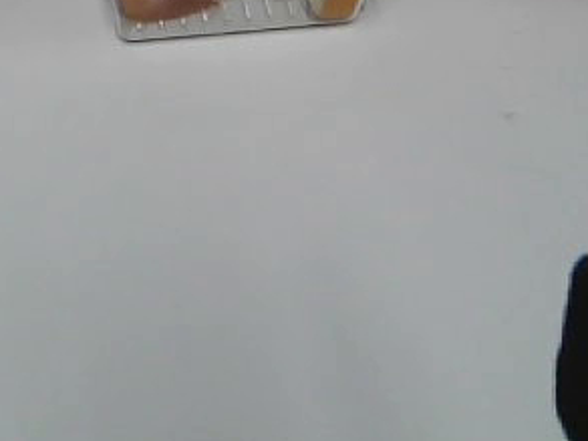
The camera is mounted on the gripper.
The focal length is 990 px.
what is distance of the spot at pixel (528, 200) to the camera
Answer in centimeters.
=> 44.9 centimeters.
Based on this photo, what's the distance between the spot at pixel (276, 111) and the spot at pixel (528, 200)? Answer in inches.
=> 4.5 inches.
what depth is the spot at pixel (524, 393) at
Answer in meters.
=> 0.399 meters.
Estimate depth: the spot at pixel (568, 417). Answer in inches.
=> 5.1 inches.
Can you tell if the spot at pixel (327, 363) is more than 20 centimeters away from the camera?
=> Yes.
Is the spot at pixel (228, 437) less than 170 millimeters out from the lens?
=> No.
